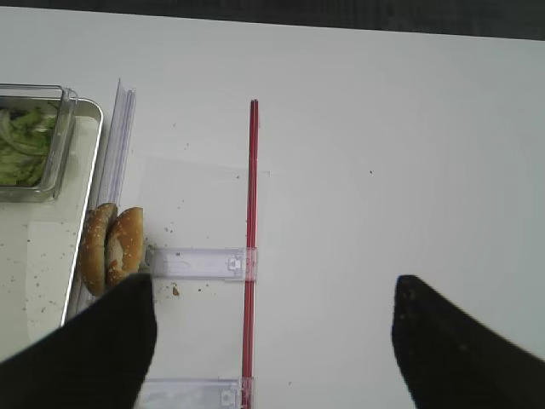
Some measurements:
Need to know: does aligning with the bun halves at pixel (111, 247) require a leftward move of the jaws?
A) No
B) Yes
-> B
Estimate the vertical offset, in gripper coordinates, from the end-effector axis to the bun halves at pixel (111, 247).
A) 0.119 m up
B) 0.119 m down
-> B
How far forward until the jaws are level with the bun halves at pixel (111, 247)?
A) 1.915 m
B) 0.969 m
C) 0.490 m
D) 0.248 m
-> D
